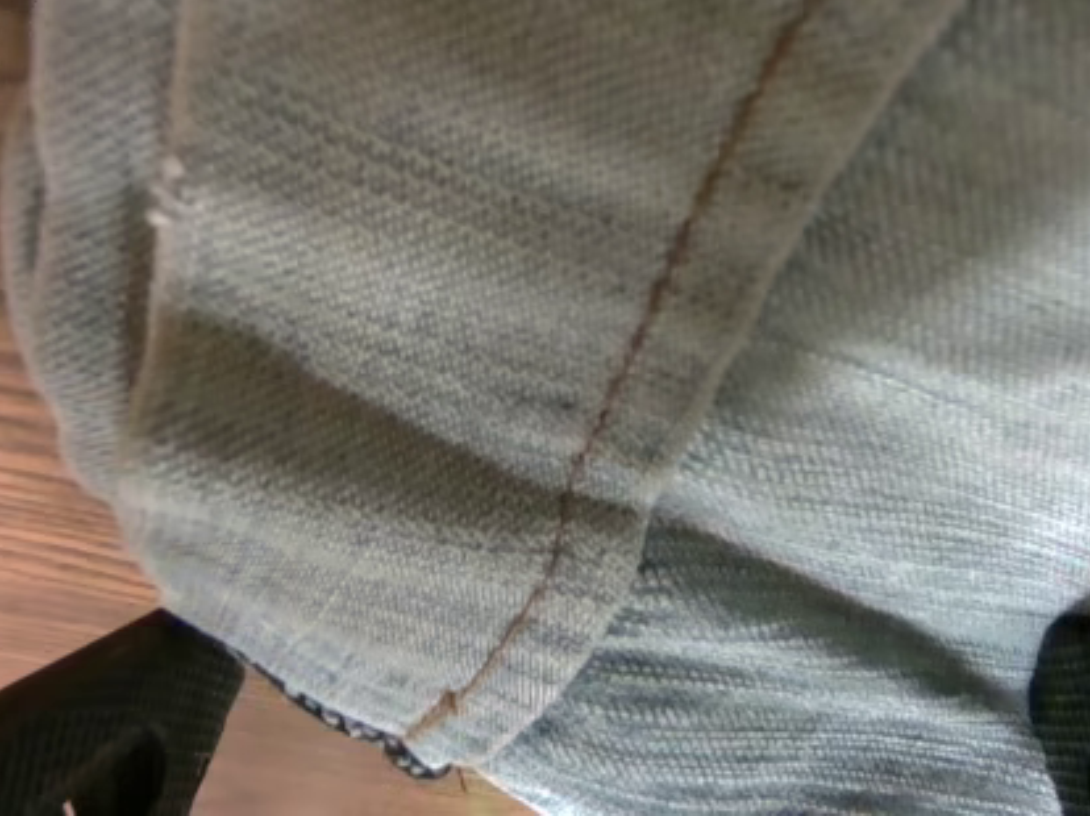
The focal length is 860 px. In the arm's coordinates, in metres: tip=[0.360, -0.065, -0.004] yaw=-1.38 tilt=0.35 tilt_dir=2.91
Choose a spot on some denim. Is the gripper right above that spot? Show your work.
Denim: pixel (735, 280)
Spot straight below the gripper: (628, 647)
Error right in the image ≈ 0.008 m
Error up in the image ≈ 0.049 m
Image right, in the arm's axes = (cos(yaw), sin(yaw)) = (cos(-1.38), sin(-1.38)) = (0.190, -0.982)
Image up, in the arm's axes = (-sin(yaw), cos(yaw)) = (0.982, 0.190)
Move = error right × image right + error up × image up = 0.008 × (0.190, -0.982) + 0.049 × (0.982, 0.190) = (0.050, 0.001) m
Goal = tip + move = (0.360, -0.065) + (0.050, 0.001) = (0.410, -0.064) m
Length of the move = √(0.050² + 0.001²) = 0.050 m
Lined up (within 0.02 m)? 0.050 ≥ 0.02, so no
